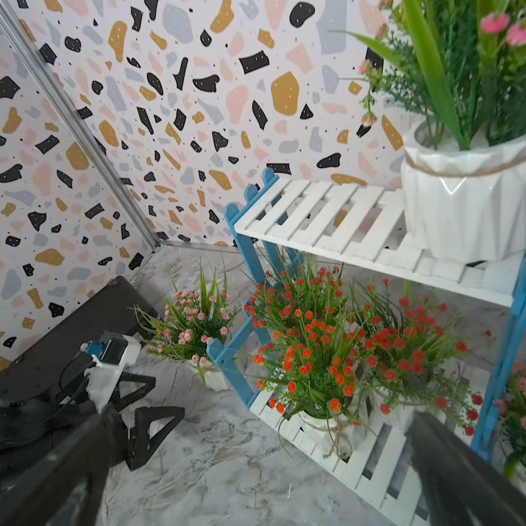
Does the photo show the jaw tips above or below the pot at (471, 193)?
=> The jaw tips appear below the pot at (471, 193) in the photo.
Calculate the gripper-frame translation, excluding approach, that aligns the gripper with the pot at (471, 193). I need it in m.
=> 0.131 metres right and 0.033 metres up, roughly.
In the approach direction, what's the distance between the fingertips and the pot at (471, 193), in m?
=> Around 0.129 metres to go.
